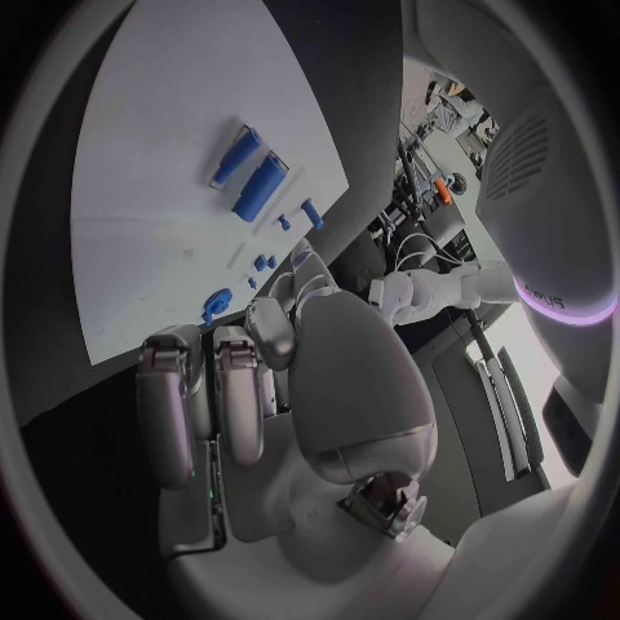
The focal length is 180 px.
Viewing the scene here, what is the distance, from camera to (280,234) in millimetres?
301

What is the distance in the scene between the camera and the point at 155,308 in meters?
0.194

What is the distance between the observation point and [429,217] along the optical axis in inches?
47.76

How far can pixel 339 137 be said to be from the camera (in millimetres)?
201

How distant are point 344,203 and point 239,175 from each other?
32.2 centimetres

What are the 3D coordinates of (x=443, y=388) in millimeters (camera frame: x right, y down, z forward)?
(1745, 800, 1700)

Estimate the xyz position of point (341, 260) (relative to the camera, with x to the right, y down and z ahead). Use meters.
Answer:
(0.281, -0.310, 1.322)

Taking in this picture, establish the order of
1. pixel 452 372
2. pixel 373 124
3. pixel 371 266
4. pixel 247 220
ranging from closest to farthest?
pixel 247 220, pixel 373 124, pixel 371 266, pixel 452 372

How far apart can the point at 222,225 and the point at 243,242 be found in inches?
2.26

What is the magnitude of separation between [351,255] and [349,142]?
1.099 metres

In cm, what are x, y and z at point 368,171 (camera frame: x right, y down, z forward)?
(14.4, -25.4, 33.4)

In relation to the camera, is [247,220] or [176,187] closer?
[176,187]

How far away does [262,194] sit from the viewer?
0.517ft

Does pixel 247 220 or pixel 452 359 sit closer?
pixel 247 220

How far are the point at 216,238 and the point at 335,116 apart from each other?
0.197 meters

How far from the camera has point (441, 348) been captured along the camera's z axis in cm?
219.0

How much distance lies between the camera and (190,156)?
0.336ft

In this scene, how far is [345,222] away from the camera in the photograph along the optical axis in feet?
1.687

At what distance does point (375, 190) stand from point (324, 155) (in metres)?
0.320

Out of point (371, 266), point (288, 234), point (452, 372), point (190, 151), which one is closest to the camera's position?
point (190, 151)

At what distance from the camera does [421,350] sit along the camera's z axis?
2.545m

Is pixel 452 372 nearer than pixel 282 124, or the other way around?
pixel 282 124

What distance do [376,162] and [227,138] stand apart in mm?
339
